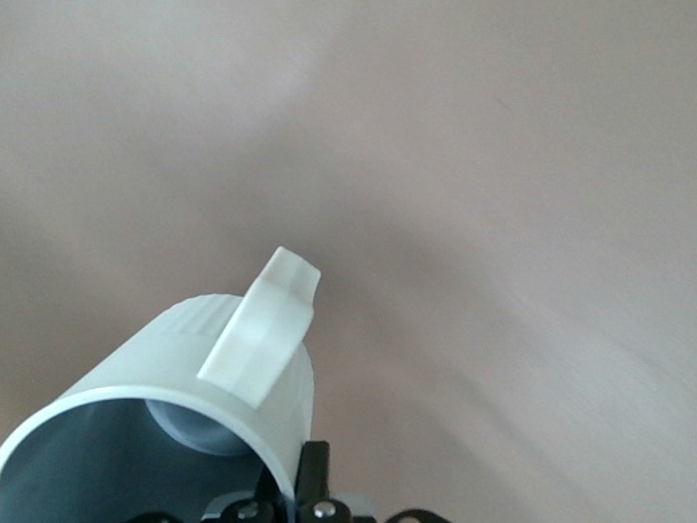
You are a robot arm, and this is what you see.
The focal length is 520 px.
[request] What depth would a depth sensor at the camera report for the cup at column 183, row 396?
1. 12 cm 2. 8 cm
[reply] 1
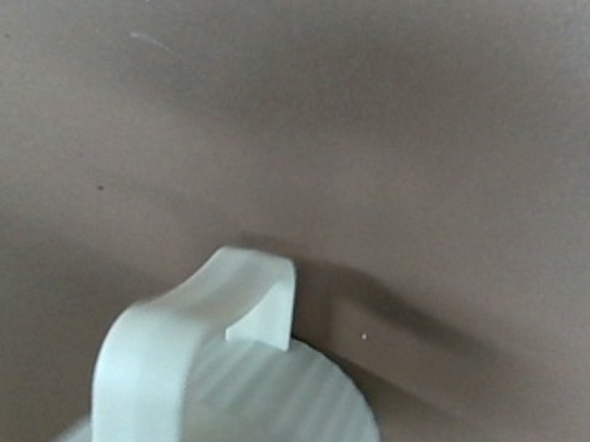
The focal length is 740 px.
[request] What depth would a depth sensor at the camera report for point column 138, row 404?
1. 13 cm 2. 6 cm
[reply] 1
